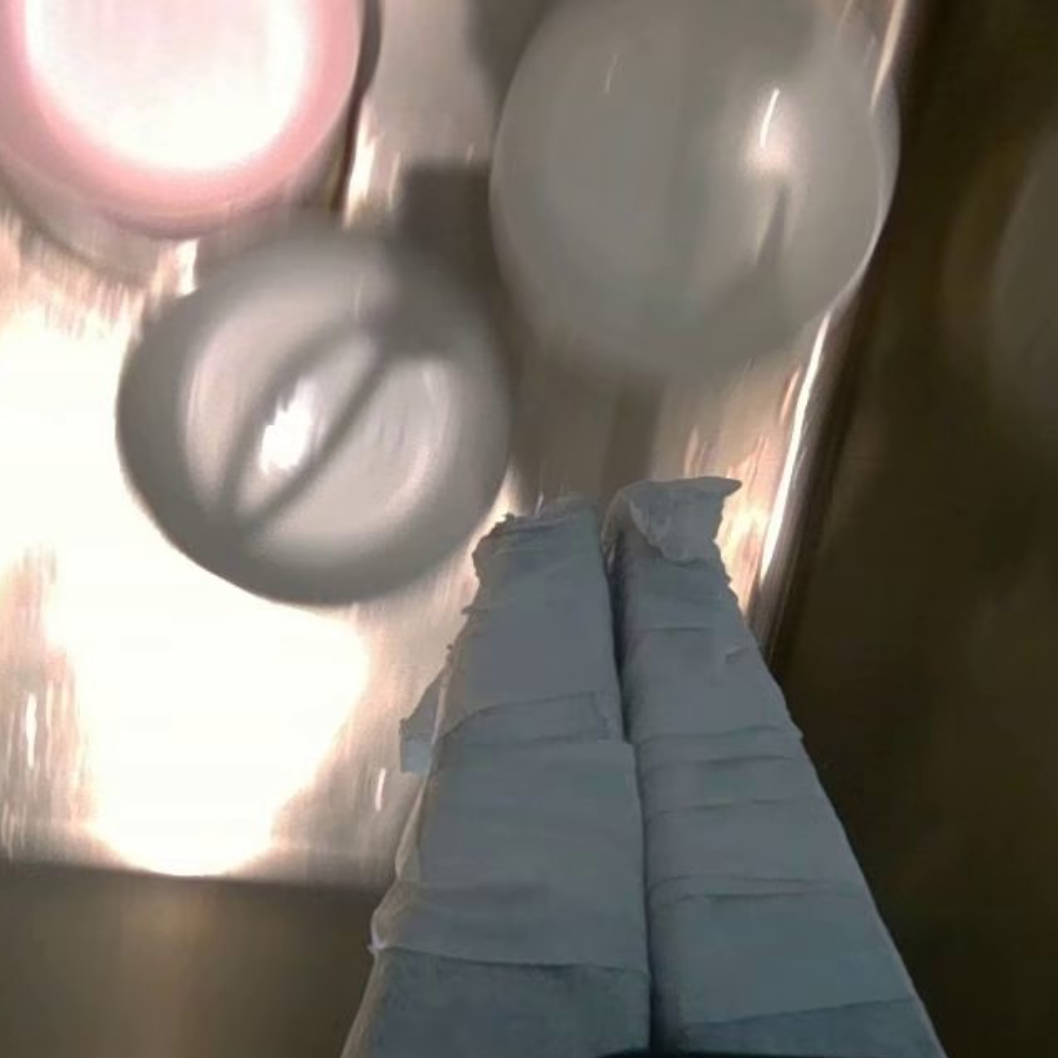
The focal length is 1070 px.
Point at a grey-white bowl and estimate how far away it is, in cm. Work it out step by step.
Position in the image: (318, 414)
Endpoints: (213, 273), (428, 568)
Apparent span = sqrt((428 - 213)**2 + (568 - 273)**2) = 365 px
True span ~ 12.3 cm
Depth = focal length * true span / apparent span = 1070 * 12.3 / 365 = 36.1 cm
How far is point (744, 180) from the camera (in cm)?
36.0
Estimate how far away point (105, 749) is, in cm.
39.1
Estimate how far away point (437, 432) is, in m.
0.370
